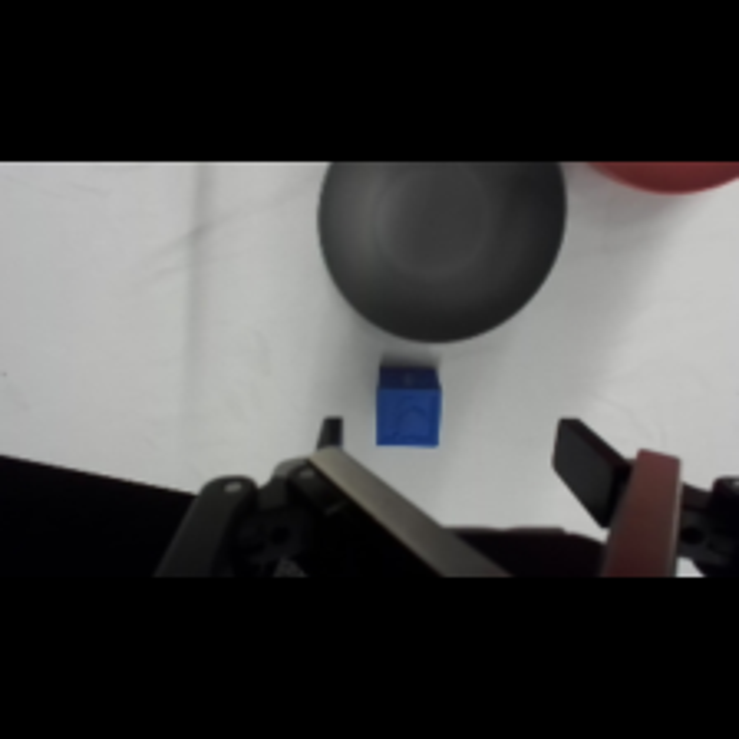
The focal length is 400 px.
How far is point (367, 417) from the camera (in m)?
0.411
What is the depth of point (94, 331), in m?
0.390
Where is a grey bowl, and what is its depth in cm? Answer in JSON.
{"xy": [443, 249], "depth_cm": 34.5}
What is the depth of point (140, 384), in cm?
40.8
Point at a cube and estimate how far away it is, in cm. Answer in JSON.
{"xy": [407, 407], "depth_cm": 35.1}
